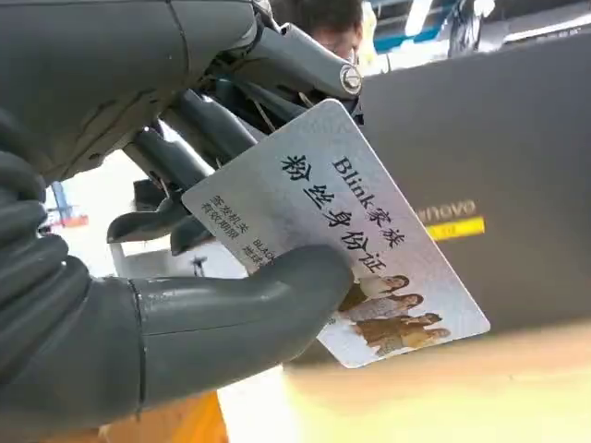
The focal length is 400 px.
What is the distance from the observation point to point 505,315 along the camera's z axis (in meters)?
0.347

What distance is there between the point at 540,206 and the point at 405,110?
140 mm

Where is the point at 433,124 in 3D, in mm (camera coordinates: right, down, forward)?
(115, -81, 321)

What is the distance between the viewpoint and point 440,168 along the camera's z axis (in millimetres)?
329

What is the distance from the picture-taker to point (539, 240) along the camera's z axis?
1.058 ft

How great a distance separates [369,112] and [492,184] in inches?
4.73

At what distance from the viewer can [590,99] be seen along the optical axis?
0.937ft

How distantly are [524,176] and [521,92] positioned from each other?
0.221 feet

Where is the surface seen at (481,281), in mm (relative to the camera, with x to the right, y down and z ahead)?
(169, 55, 344)

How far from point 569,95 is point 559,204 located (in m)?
0.087

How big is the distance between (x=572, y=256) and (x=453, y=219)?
0.352ft

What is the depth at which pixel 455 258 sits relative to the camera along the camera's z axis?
1.132 feet

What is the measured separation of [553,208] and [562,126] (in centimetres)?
6.7

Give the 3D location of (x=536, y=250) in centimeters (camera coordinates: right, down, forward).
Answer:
(21.0, 2.5, 32.5)

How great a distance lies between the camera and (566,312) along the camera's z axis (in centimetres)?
33.3

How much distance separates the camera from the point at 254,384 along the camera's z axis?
1.298 ft

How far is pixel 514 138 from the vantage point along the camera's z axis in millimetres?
307

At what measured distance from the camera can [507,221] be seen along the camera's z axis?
0.325 metres
